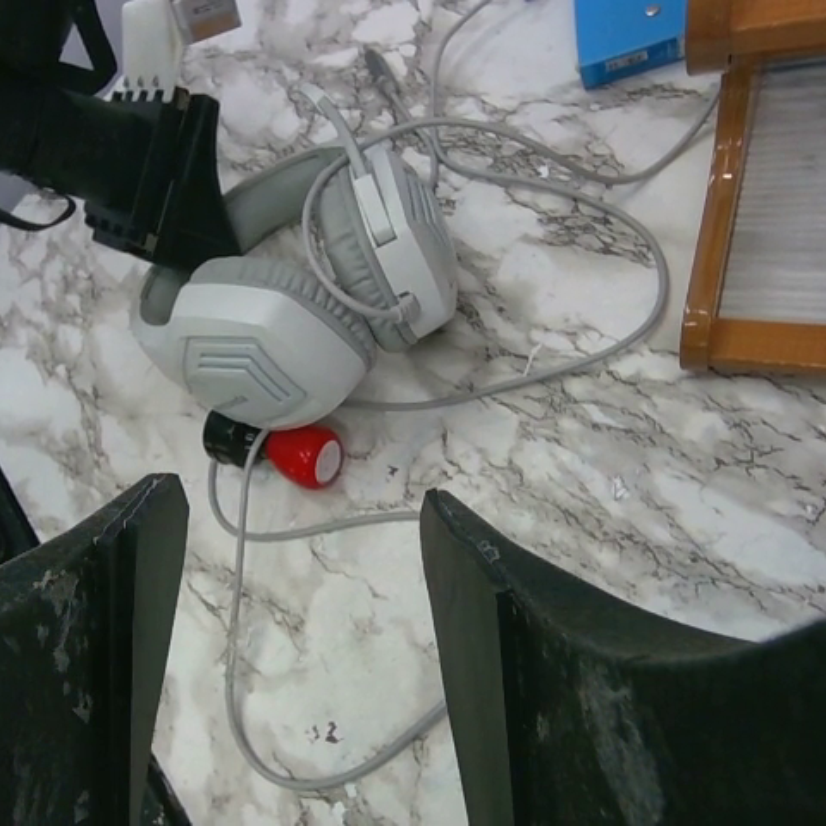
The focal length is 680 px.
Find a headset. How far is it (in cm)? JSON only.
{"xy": [269, 339], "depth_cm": 29.8}
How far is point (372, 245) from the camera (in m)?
0.30
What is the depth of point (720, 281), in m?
0.29
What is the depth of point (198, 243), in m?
0.36
